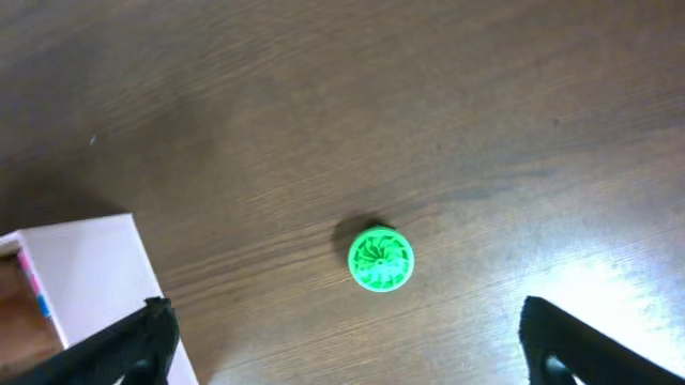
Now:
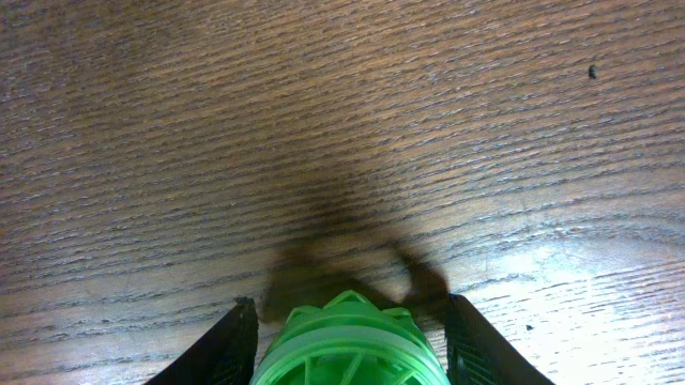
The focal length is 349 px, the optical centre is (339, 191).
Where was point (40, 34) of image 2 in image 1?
[271, 156]
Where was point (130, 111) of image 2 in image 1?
[299, 176]
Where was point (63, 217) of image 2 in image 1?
[279, 213]
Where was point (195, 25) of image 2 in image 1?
[318, 148]
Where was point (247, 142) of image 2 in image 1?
[337, 181]
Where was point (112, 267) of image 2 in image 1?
[296, 228]
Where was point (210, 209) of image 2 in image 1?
[327, 204]
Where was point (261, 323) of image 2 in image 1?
on the gripper
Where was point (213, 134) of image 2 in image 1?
[326, 180]
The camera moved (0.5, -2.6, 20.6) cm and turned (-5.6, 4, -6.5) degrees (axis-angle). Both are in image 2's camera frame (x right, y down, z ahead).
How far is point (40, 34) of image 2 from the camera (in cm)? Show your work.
Same point in image 1: (271, 156)
Lens distortion: small
With the camera's turn undone = (271, 156) rotated by (5.6, -4, 6.5) degrees = (251, 111)
Shift in x = 251 - 40 = 211 px
Pixels from centre = 251 - 339 = -88 px
Depth = (focal length × move right - pixels from centre × move ahead) / shift = (349 × 0.5 - (-88) × 20.6) / 211 = (174.5 - (-1812.8)) / 211 = 1987.3 / 211 = 9.4 cm
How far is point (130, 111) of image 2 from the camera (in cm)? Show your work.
Same point in image 1: (299, 176)
Lens distortion: small
With the camera's turn undone = (299, 176) rotated by (5.6, -4, 6.5) degrees = (278, 135)
Shift in x = 278 - 130 = 148 px
Pixels from centre = 278 - 339 = -61 px
Depth = (focal length × move right - pixels from centre × move ahead) / shift = (349 × 0.5 - (-61) × 20.6) / 148 = (174.5 - (-1256.6)) / 148 = 1431.1 / 148 = 9.7 cm
